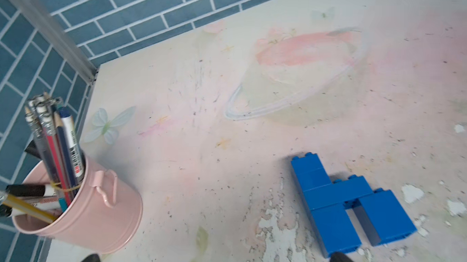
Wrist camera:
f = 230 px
Left or right: which way must the jaws travel to line up with the pink bucket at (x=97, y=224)? Tell me briefly.
That's left.

Would the hand remain short of the pink bucket following a 200 mm forward move along its axis? (yes/no)
no

